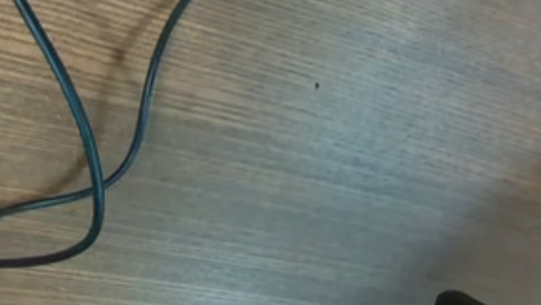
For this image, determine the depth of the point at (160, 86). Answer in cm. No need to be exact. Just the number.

25

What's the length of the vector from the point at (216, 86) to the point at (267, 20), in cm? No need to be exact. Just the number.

4

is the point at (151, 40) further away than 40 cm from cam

No.

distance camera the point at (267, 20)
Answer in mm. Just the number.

265

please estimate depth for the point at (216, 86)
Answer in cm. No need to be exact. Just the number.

27

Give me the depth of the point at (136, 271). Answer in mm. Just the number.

282

